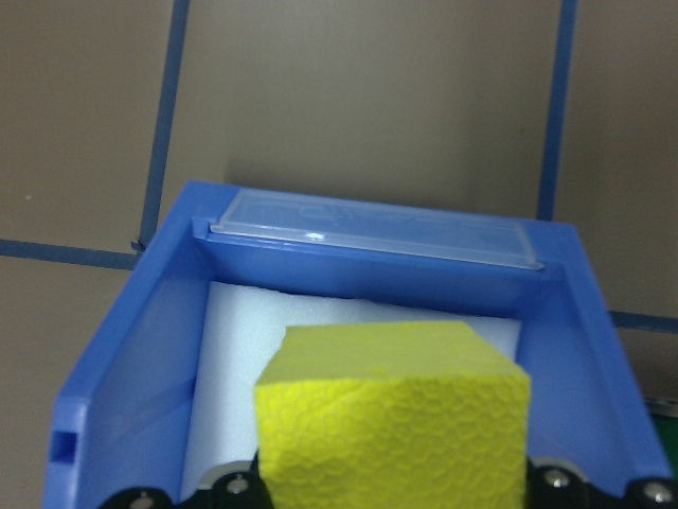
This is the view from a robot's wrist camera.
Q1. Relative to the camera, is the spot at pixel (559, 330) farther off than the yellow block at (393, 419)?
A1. yes

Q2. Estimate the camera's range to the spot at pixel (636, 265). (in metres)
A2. 0.308 metres or so.

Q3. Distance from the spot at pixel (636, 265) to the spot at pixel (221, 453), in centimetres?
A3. It comes to 27.3 centimetres.

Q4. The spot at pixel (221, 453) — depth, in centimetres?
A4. 26.6 centimetres or so.

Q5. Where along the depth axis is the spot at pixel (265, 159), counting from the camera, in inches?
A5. Maybe 12.5 inches.

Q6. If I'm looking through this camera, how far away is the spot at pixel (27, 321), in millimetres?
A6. That's 308 millimetres.

